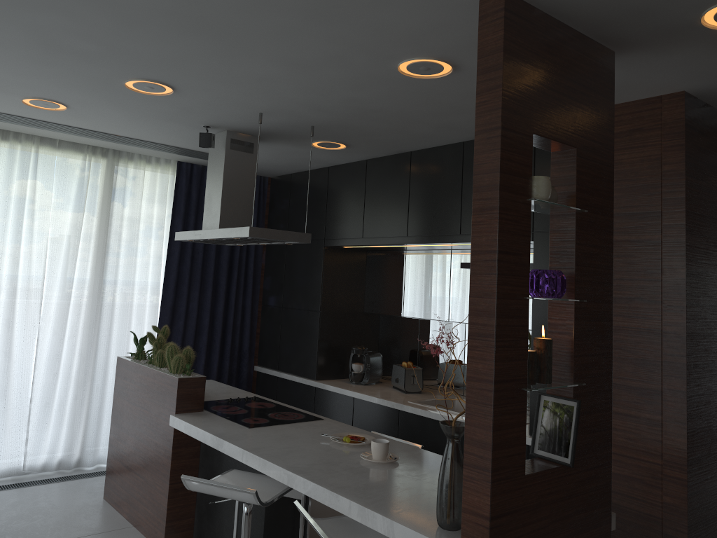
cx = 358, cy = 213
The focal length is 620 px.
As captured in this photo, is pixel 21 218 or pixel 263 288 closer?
pixel 21 218

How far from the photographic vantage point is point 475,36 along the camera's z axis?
244 centimetres

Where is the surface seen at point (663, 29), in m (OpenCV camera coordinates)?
(1.13, -0.68, 2.29)

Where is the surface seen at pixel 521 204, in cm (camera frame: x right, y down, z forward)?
(54, -3, 204)

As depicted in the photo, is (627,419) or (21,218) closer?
(627,419)

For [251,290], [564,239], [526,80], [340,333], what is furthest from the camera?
[251,290]

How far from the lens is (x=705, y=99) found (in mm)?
3031

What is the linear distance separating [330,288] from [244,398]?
1359 millimetres

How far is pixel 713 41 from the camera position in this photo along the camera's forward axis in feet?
7.77

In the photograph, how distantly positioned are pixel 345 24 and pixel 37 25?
4.27ft

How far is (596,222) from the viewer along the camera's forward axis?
2343 mm

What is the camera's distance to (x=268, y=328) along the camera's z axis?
571 cm

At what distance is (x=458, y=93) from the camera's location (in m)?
3.15

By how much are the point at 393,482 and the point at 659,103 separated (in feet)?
7.08

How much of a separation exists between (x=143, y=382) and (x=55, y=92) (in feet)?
6.10

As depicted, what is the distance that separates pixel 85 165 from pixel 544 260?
361cm

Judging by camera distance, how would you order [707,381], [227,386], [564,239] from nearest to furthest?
[564,239] < [707,381] < [227,386]

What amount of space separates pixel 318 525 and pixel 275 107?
2249 mm

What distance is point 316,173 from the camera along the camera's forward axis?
541 centimetres

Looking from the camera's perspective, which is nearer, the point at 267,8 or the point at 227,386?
the point at 267,8

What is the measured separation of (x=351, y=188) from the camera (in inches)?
197

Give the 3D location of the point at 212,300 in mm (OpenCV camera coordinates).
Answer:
(-1335, 789, 5654)

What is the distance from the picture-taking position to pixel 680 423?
2768mm
